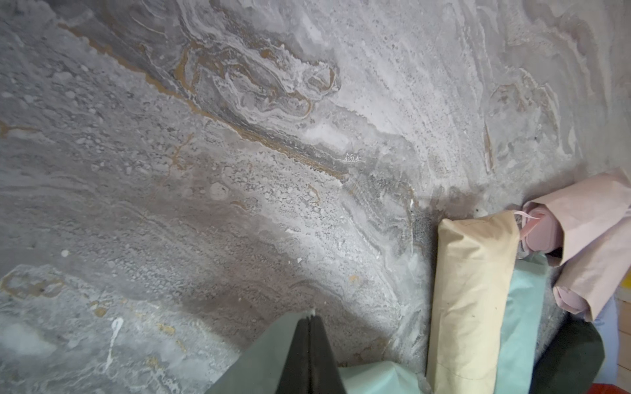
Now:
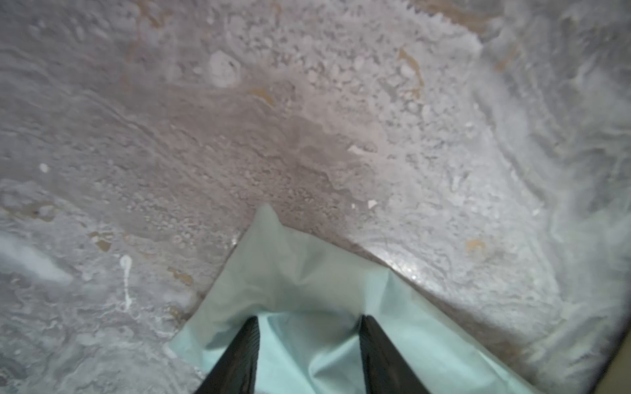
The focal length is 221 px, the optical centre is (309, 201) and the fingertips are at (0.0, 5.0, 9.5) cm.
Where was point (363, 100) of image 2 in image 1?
[292, 206]
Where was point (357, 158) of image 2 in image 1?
[290, 235]
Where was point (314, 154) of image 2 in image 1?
[267, 234]
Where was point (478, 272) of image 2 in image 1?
[358, 294]
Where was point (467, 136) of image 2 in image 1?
[342, 222]
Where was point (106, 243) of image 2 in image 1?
[104, 309]
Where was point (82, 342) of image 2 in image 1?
out of view
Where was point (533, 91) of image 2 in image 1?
[365, 202]
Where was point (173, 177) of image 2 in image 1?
[174, 253]
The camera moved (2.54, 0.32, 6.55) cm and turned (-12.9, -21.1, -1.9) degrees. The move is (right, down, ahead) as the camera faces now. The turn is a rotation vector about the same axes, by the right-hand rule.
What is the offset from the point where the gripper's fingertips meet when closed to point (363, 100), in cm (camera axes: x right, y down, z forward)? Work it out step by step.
Match in image 1: (292, 206)
Lens distortion: small, but non-square pixels can throw off triangulation
Depth by eye ≈ 7.7 cm
Right of the camera ≈ 1.9 cm
Down from the camera ≈ -3.3 cm
From the fingertips = (right, down, depth) − fingertips = (1.9, -3.3, 7.7) − (0.0, 5.0, 9.5) = (1.9, -8.3, -1.8) cm
Between the fingers? no
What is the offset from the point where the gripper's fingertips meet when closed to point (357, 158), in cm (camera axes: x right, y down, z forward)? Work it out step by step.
Match in image 1: (290, 235)
Lens distortion: small, but non-square pixels can throw off triangulation
Depth by eye ≈ 8.4 cm
Right of the camera = (x − centre x) × depth ÷ focal length = (357 − 309) × 8.4 ÷ 221 = 1.8 cm
Down from the camera = (y − centre y) × depth ÷ focal length = (158 − 201) × 8.4 ÷ 221 = -1.6 cm
From the fingertips = (right, down, depth) − fingertips = (1.8, -1.6, 8.4) − (0.0, 5.0, 9.5) = (1.8, -6.6, -1.1) cm
Between the fingers? no
